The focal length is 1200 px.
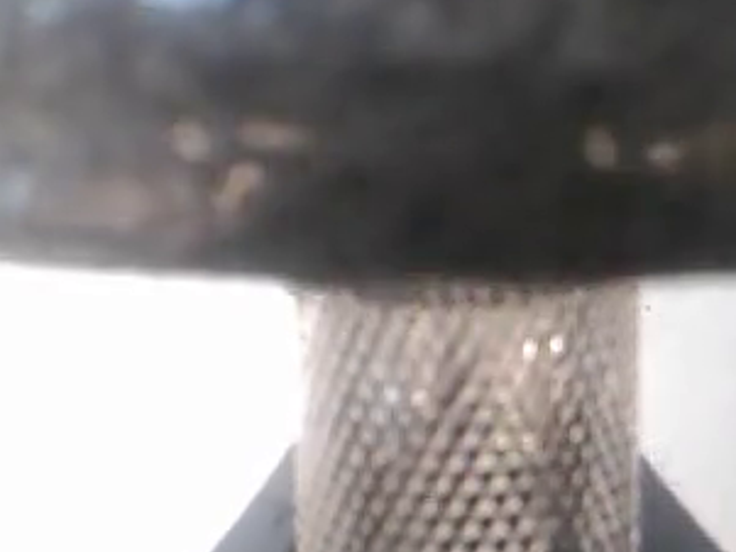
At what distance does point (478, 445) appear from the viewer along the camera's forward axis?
8.0 cm

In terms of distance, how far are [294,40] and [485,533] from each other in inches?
1.44

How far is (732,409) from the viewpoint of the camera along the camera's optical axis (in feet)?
0.53

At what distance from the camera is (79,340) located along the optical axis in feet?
0.64

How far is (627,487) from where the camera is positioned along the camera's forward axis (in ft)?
0.28

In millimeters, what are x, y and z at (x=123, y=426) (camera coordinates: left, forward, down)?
(38, 194, 23)

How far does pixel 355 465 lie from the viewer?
0.08 meters

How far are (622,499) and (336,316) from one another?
24 millimetres

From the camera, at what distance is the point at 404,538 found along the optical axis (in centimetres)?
8.1

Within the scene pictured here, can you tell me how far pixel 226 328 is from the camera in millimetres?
186

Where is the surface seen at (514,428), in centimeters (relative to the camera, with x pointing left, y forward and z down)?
(-1.0, 7.9, 1.0)

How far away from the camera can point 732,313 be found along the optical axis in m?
0.16

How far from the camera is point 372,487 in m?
0.08

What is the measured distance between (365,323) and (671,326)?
93 mm

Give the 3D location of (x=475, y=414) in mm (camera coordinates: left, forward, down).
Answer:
(-7, 79, 9)
